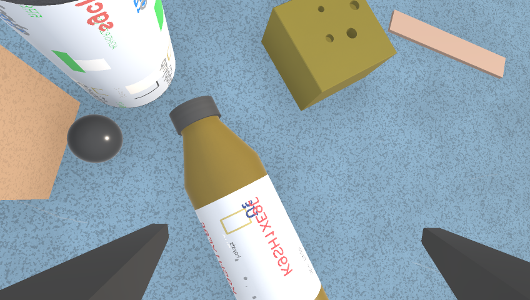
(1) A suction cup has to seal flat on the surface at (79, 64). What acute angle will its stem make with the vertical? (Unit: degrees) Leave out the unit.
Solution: 90
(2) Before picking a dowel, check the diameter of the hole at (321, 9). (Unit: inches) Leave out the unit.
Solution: 0.2
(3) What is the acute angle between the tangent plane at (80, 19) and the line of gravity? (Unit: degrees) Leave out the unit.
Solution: 0
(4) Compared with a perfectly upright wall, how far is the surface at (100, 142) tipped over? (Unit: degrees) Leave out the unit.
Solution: 55
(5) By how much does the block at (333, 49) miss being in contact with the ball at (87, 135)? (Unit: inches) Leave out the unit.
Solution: 4.8
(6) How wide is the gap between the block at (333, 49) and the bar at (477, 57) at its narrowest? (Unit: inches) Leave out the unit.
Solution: 1.7
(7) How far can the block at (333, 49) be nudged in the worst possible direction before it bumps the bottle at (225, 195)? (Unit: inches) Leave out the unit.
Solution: 2.2
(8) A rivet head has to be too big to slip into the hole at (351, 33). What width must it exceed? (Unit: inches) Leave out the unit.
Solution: 0.3
